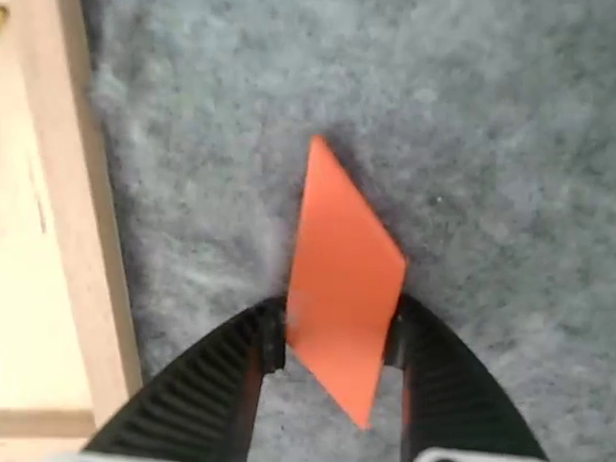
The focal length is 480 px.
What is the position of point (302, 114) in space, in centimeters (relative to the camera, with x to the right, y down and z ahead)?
(-0.1, -2.5, 10.5)

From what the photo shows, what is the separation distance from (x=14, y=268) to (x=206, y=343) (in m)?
0.054

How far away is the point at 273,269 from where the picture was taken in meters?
0.118

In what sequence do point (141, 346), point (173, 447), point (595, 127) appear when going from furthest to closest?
point (141, 346) > point (595, 127) > point (173, 447)

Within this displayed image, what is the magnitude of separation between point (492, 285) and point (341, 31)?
0.226 ft

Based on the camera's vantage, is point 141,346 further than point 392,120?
Yes

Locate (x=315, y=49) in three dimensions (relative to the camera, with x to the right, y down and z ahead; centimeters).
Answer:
(0.2, -3.8, 10.0)

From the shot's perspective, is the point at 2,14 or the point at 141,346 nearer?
the point at 2,14

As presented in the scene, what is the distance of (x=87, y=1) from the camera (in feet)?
0.322

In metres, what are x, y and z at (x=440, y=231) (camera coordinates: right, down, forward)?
(0.031, 0.000, 0.113)

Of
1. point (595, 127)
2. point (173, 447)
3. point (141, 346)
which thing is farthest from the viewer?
point (141, 346)

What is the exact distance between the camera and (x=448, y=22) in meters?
0.097

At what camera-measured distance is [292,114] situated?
0.105 metres

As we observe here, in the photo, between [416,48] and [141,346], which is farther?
[141,346]

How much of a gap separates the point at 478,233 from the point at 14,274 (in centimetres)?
11.2

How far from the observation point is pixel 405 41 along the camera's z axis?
99 mm

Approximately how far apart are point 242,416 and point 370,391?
3.8 centimetres

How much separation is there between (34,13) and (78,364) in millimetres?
85

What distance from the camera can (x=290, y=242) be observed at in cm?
11.6

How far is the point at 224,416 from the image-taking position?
0.087m

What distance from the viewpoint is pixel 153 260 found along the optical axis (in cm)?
11.9

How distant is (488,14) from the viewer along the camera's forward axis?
9.6 centimetres

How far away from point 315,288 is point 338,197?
2.3 cm
